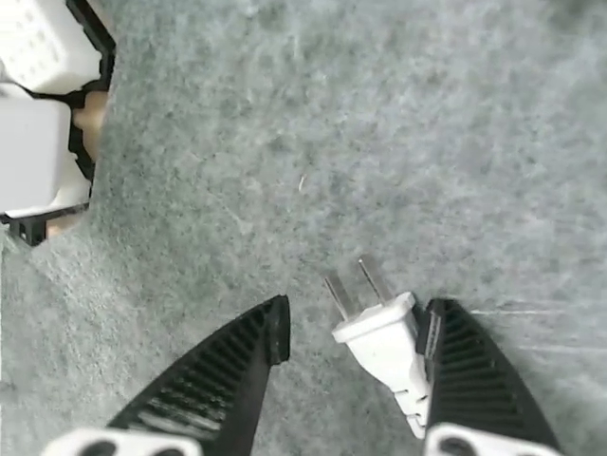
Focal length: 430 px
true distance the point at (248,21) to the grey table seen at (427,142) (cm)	6.7
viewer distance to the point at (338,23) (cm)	11.7
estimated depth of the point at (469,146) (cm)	10.8
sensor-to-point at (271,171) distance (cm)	13.9
